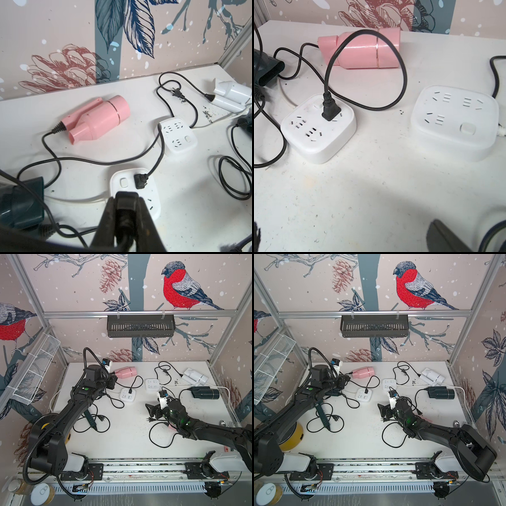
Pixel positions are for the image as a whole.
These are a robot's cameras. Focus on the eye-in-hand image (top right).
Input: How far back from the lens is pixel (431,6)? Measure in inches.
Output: Looks like 18.2 inches.
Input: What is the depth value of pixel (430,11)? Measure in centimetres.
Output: Roughly 47.1 centimetres from the viewpoint.
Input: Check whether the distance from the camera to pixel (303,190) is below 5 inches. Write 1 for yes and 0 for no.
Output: 0
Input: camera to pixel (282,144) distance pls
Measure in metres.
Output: 0.284 metres from the camera.
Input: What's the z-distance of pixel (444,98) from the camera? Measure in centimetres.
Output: Maybe 29.2 centimetres.
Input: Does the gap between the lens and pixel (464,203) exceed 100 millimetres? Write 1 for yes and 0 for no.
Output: 1
